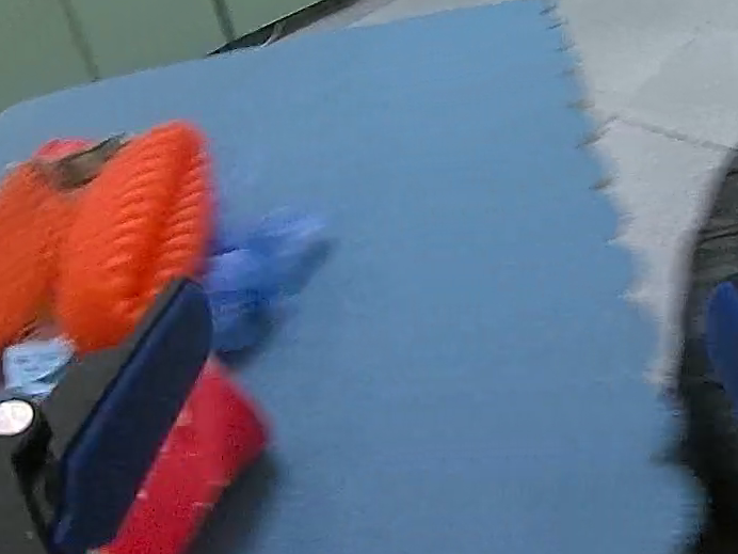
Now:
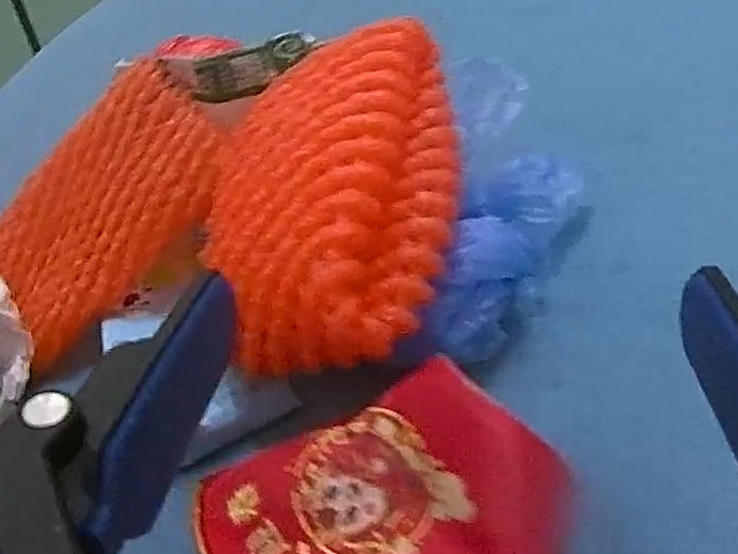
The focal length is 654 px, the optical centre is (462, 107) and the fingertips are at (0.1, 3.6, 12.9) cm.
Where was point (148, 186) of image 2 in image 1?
[27, 254]
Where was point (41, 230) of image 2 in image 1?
out of view
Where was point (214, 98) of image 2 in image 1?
[71, 186]
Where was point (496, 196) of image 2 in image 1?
[253, 238]
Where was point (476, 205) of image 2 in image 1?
[230, 245]
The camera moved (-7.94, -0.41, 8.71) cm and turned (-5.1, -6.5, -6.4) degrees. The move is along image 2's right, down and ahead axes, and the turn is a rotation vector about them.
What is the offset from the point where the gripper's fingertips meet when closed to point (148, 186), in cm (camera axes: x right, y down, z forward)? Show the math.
Same point in image 1: (27, 254)
Lens distortion: too large to triangulate
Depth ≈ 20.4 cm
Right of the camera ≈ -10.7 cm
Down from the camera ≈ 2.7 cm
Offset = (right, down, depth) − fingertips = (-10.7, 2.7, 20.4) − (0.1, 3.6, 12.9) = (-10.8, -0.9, 7.5) cm
Between the fingers? no
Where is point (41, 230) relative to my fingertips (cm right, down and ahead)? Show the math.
Same point in image 1: out of view, so can't triangulate
Depth ≈ 20.1 cm
Right of the camera ≈ -15.5 cm
Down from the camera ≈ 4.5 cm
Offset = (right, down, depth) − fingertips = (-15.5, 4.5, 20.1) − (0.1, 3.6, 12.9) = (-15.6, 0.9, 7.2) cm
Between the fingers? no
